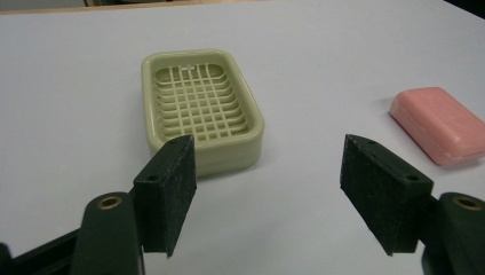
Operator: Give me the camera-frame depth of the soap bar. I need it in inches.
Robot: The depth is 8.3 inches.
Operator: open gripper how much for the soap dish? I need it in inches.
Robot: Close to 3.3 inches.
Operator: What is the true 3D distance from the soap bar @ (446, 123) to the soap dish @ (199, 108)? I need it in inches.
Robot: Estimated: 8.3 inches.
